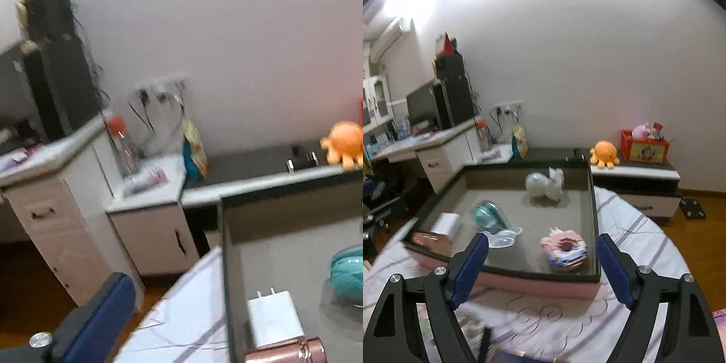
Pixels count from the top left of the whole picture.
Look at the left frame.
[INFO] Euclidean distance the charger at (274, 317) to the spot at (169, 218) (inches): 35
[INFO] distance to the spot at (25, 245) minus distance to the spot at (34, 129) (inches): 25
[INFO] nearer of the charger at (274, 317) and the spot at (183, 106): charger at (274, 317)
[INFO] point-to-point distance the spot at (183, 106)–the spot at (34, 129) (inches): 29
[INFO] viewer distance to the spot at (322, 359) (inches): 6
